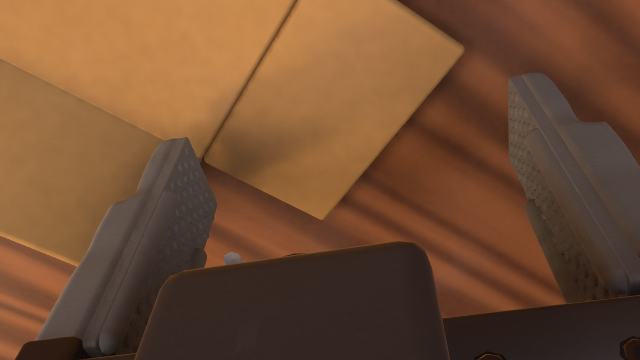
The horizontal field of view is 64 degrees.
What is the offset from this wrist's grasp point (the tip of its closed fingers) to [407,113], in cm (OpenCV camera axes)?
(1.9, -1.1, 0.5)

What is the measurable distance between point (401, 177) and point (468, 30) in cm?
5.6

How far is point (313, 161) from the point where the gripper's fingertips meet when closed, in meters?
0.021

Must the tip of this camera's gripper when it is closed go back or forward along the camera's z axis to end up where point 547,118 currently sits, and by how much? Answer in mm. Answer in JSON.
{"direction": "back", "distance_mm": 36}

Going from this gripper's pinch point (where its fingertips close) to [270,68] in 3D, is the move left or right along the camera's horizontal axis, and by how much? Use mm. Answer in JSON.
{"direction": "left", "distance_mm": 24}

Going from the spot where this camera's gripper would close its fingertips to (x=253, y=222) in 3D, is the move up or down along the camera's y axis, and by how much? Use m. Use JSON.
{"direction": "down", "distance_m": 0.027}

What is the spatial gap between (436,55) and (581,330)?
0.102 metres

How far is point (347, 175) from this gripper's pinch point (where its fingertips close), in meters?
0.022

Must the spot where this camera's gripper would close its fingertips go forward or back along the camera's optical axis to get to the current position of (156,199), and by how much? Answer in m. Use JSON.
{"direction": "back", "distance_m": 0.025}

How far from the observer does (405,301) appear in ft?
0.161

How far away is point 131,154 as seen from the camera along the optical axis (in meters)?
0.167

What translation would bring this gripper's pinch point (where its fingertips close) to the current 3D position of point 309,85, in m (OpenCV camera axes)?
(-0.012, -0.019, 0.000)

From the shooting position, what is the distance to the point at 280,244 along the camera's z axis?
0.674 ft

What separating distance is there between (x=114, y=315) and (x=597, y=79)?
0.504 feet

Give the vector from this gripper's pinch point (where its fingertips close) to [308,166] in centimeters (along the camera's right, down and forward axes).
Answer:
(-1.3, 0.6, 1.8)

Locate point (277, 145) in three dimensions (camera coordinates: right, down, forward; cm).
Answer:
(-1.4, -1.2, 17.1)

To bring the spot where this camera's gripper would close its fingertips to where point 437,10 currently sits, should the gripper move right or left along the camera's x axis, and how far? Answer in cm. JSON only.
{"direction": "right", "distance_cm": 2.6}

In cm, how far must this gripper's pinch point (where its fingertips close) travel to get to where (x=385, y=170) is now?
3.0

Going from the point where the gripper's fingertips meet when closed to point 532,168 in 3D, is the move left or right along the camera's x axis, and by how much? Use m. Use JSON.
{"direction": "right", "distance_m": 0.045}

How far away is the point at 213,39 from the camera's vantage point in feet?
0.492
